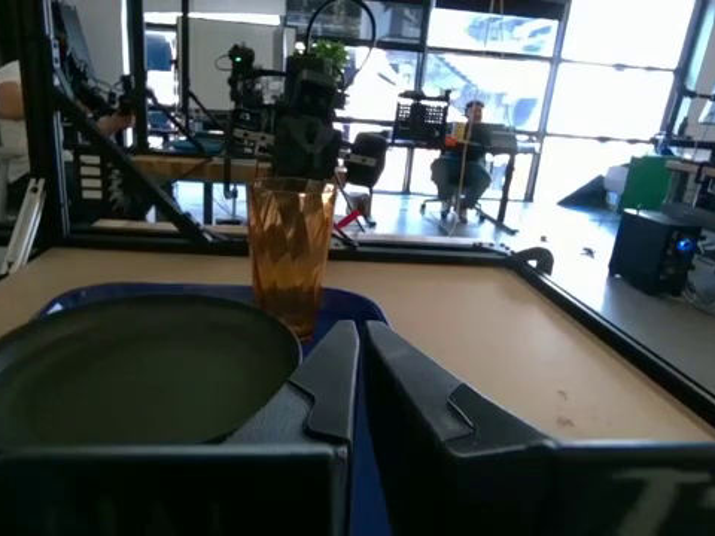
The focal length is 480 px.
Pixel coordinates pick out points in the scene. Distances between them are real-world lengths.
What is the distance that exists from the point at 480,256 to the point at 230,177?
3.627ft

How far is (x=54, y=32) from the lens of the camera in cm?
63.6

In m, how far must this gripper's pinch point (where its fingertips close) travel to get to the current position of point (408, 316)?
0.491

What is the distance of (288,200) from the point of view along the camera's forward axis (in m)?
0.441

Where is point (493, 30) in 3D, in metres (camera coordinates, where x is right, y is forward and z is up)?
(1.328, 4.816, 2.330)

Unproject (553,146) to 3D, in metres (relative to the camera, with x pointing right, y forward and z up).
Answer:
(2.037, 5.195, 1.270)

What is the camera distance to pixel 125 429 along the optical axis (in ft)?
1.115

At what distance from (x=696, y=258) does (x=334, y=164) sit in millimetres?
4308

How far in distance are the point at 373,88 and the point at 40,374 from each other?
4.734 metres

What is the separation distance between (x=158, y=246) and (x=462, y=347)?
0.486 meters

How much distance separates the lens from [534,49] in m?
4.887

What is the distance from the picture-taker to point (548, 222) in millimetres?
5113

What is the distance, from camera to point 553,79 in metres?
4.960

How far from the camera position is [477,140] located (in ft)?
16.047

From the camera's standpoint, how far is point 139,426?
0.345 m

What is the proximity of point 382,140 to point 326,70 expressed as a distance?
0.101m

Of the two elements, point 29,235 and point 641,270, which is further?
point 641,270

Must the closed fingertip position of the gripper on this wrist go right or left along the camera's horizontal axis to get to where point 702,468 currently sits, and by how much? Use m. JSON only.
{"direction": "right", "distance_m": 0.023}

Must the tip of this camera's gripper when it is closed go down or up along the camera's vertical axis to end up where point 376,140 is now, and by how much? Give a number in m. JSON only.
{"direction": "up", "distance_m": 0.167}

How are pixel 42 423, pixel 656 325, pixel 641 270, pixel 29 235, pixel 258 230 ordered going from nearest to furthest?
1. pixel 42 423
2. pixel 258 230
3. pixel 29 235
4. pixel 656 325
5. pixel 641 270

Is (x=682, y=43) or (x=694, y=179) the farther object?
(x=682, y=43)

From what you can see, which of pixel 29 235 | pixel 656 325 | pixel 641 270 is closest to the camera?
pixel 29 235

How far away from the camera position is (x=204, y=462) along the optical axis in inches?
1.35

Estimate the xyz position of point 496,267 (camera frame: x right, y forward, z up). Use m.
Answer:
(0.229, 0.819, 0.001)

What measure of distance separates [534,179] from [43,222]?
17.055 ft

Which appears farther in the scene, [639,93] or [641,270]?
[639,93]

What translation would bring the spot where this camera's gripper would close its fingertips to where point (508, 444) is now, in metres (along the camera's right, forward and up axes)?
(0.015, -0.050, -0.003)
